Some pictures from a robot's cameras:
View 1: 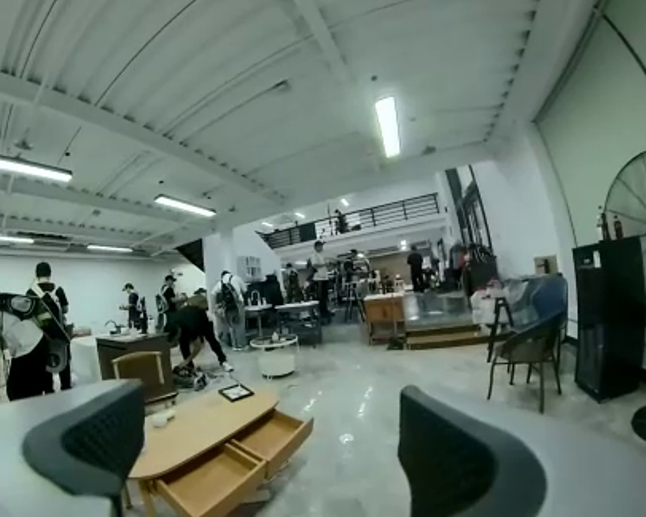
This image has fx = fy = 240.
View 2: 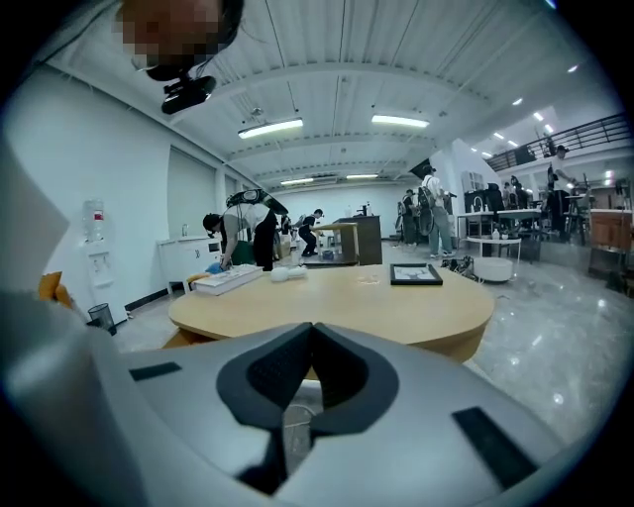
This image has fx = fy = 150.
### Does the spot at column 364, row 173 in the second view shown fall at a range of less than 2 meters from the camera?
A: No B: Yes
A: No

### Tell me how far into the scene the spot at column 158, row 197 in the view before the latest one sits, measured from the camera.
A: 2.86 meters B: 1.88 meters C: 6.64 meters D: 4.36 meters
A: 2.86 meters

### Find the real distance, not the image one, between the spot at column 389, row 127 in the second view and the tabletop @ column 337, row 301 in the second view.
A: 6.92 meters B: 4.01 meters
B: 4.01 meters

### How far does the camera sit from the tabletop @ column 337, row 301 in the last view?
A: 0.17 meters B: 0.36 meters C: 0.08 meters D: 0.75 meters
B: 0.36 meters

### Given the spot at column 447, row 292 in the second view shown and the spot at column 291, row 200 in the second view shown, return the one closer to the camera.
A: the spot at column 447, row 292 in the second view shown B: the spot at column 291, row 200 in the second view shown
A: the spot at column 447, row 292 in the second view shown

